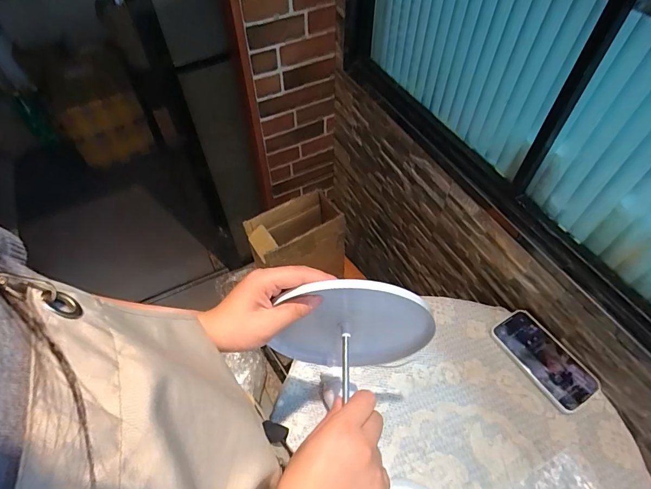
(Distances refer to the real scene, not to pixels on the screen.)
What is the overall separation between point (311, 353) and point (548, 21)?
0.57 m

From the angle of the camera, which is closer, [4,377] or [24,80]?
[4,377]

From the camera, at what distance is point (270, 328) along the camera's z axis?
369mm

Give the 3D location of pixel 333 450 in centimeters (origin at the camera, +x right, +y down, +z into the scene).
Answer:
(0.7, 17.1, 32.1)

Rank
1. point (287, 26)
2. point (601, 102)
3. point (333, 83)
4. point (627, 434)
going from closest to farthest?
point (601, 102), point (627, 434), point (287, 26), point (333, 83)

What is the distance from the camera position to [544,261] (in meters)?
0.63

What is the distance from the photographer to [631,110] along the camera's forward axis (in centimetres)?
48.5

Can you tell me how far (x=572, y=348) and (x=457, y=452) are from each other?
0.856 ft

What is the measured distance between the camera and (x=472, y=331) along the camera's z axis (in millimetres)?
680

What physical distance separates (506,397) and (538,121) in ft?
1.47

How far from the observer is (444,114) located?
0.80 meters

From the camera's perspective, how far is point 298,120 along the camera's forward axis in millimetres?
1077

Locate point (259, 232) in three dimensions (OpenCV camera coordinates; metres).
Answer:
(-0.157, -0.029, 0.922)

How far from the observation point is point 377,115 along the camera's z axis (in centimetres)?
90.8

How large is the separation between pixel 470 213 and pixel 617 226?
238 millimetres

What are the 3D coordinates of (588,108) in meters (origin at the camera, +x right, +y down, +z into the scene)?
(0.361, -0.185, 0.529)

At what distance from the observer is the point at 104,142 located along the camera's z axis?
75.89 inches

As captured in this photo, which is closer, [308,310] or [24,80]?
[308,310]

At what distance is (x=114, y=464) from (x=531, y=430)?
0.60 meters

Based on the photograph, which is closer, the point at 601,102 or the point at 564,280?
the point at 601,102

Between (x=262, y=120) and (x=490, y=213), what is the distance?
0.63 metres

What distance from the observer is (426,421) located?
597 mm

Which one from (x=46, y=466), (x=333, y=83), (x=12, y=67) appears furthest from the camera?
(x=12, y=67)
